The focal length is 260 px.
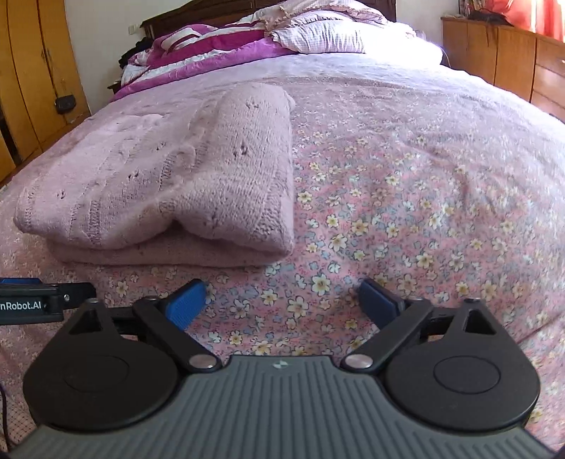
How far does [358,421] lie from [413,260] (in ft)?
0.454

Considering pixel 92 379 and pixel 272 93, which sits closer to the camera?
pixel 92 379

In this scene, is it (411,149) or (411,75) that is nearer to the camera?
(411,149)

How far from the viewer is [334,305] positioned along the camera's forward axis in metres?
0.155

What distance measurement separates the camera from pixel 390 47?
111.0 centimetres

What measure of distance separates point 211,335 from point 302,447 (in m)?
0.133

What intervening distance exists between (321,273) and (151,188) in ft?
0.418

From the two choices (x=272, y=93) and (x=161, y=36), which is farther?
(x=161, y=36)

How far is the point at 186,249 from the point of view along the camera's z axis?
168 millimetres

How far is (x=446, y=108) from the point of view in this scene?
35.4 cm

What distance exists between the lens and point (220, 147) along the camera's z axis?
0.548 ft

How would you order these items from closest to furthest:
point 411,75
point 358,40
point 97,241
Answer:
point 97,241, point 411,75, point 358,40

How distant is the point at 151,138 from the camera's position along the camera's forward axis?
0.219 meters

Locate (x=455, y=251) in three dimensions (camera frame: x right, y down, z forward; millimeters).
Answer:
(117, 20, 150)

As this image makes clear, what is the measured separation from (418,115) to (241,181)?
309 mm

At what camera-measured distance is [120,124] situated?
268 millimetres

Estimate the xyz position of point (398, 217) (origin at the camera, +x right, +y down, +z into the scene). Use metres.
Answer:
(0.082, -0.003, 0.175)

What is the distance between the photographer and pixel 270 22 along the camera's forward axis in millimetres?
1354

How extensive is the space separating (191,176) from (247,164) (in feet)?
0.119

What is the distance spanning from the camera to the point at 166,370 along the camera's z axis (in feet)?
0.164

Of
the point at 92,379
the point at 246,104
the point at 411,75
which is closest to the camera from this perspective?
the point at 92,379

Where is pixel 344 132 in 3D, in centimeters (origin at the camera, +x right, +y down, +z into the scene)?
(7.3, -10.3, 28.9)

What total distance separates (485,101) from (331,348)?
0.613 meters
